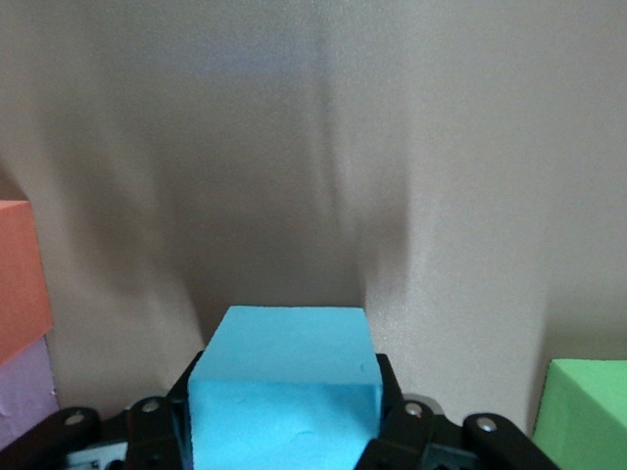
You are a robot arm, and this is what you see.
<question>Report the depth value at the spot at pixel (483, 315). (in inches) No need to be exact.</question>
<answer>7 inches</answer>
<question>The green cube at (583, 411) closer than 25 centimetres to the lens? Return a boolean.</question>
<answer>True</answer>
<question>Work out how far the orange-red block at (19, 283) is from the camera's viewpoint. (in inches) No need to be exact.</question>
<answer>6 inches</answer>
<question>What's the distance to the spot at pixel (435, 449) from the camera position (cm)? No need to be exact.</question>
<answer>10 centimetres</answer>
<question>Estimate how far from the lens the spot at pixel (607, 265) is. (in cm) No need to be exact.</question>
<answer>17 centimetres</answer>
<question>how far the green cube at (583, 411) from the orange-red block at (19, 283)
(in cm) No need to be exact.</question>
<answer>24 centimetres</answer>
